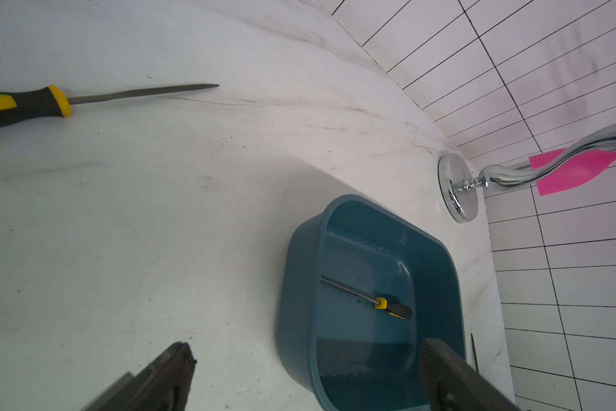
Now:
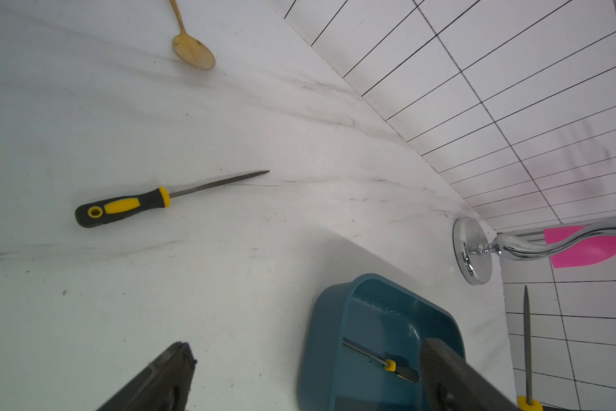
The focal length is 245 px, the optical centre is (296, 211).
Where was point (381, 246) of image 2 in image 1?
[364, 181]
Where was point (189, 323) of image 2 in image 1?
[120, 268]
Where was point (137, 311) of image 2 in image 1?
[35, 252]
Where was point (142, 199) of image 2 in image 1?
[21, 99]
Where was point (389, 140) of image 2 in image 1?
[365, 68]
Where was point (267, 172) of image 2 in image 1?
[216, 86]
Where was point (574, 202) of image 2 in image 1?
[557, 129]
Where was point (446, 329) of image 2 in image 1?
[438, 260]
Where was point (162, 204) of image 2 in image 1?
[57, 112]
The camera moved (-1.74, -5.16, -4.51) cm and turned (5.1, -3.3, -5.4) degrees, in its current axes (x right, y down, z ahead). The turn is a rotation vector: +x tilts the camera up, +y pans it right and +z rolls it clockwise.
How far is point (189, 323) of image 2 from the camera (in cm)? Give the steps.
Same point in image 1: (120, 268)
Lens distortion: small, but non-square pixels can throw off triangulation
Depth: about 20.7 cm
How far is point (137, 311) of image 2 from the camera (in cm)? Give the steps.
Same point in image 1: (35, 252)
Lens distortion: small, but non-square pixels can throw off triangulation
Depth: about 18.8 cm
